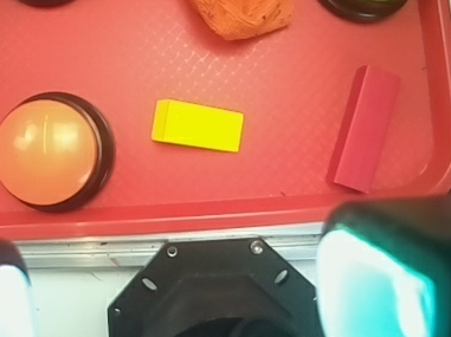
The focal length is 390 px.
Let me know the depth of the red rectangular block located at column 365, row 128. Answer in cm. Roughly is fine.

approx. 29 centimetres

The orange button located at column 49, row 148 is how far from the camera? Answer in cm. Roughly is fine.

approx. 26 centimetres

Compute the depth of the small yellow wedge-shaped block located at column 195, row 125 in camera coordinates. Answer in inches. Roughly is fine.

approx. 11 inches

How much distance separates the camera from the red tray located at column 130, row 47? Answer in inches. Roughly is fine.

approx. 12 inches

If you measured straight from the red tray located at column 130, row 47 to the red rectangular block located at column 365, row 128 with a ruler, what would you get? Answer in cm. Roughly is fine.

approx. 19 centimetres

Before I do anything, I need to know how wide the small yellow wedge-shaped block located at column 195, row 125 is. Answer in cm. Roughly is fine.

approx. 3 centimetres

